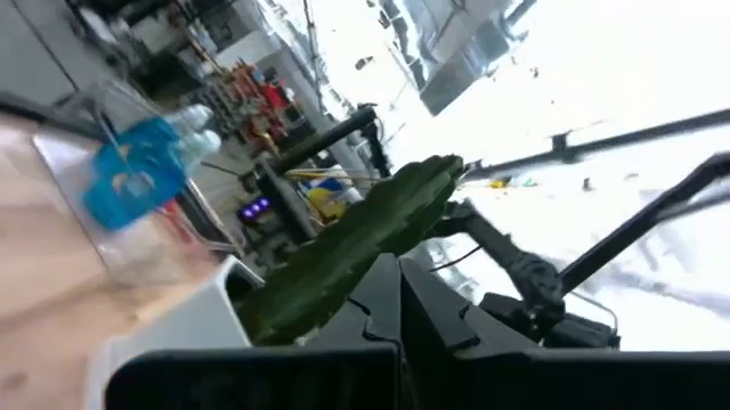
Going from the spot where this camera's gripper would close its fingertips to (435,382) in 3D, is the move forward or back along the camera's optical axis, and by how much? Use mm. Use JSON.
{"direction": "back", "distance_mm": 40}

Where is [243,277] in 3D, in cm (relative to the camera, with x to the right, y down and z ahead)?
(-11.1, 6.1, 32.9)

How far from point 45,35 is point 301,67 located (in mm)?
1943

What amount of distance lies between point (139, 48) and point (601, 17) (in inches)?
124.31

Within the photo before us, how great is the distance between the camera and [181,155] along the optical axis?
0.44 meters

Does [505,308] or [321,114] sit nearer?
[505,308]

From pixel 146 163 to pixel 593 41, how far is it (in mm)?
2106

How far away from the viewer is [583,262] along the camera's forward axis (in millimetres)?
765

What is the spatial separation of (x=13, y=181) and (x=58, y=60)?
8.450ft

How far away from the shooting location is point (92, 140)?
437 mm

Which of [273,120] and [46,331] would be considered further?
[273,120]

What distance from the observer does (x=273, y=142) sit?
11.521 ft

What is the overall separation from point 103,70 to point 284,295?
315.2 cm

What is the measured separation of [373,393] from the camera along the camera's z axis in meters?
0.04

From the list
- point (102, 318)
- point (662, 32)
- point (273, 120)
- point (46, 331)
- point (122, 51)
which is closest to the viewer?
point (46, 331)

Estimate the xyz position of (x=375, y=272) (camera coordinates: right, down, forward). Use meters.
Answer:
(0.002, 0.016, 0.092)

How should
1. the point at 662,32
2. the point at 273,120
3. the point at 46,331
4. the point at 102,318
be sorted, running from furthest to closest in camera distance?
1. the point at 273,120
2. the point at 662,32
3. the point at 102,318
4. the point at 46,331

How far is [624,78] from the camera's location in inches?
68.58

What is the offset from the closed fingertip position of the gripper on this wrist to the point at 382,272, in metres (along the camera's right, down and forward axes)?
(-0.007, -0.003, -0.018)

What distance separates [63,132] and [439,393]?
20.57 inches

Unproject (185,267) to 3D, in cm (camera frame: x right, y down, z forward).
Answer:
(-23.3, 7.5, 46.8)

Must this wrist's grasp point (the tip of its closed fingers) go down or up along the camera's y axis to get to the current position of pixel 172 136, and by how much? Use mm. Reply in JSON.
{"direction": "up", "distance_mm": 108}

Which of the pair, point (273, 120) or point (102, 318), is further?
point (273, 120)

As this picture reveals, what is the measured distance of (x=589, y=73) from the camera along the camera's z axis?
6.246 feet

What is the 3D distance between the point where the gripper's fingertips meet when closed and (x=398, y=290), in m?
0.03

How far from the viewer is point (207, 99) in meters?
3.23

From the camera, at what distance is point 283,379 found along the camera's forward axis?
36 mm
